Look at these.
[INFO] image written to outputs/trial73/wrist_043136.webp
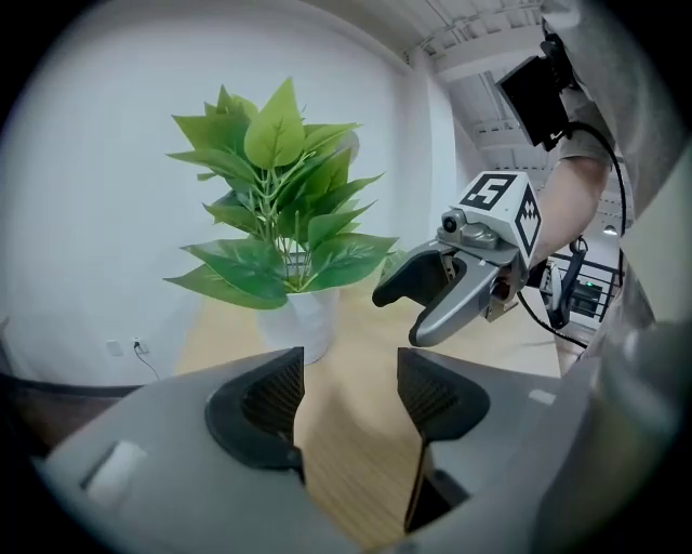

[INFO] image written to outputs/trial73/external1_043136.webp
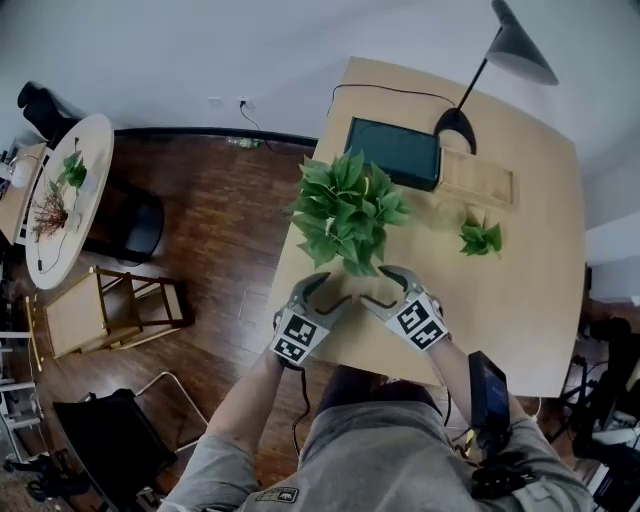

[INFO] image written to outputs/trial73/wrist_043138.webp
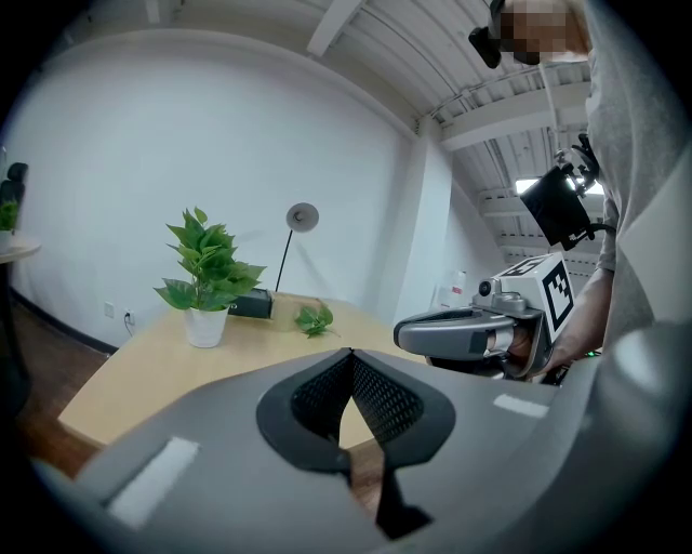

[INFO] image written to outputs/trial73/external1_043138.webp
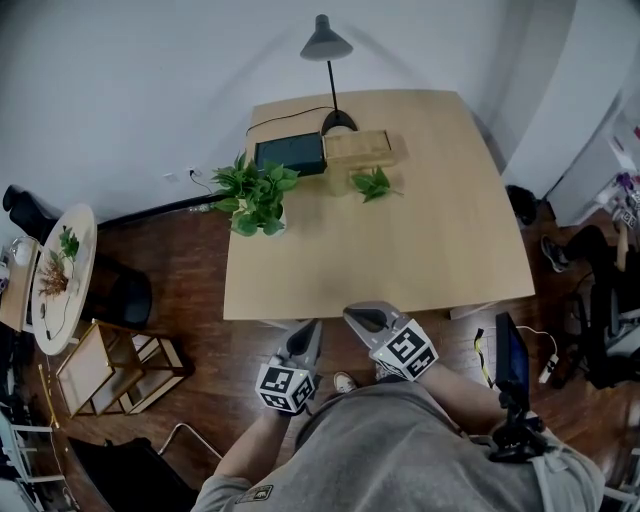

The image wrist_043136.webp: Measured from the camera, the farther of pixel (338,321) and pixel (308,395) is pixel (338,321).
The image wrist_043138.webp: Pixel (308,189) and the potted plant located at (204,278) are 100.0 centimeters apart.
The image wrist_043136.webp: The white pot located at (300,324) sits 14.4 centimeters from the camera.
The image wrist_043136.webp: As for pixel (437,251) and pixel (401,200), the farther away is pixel (401,200).
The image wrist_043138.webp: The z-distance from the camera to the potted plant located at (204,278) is 28.5 centimeters.
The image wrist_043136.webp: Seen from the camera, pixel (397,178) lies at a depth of 122.7 centimeters.
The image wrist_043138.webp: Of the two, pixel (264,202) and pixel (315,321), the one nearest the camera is pixel (315,321).
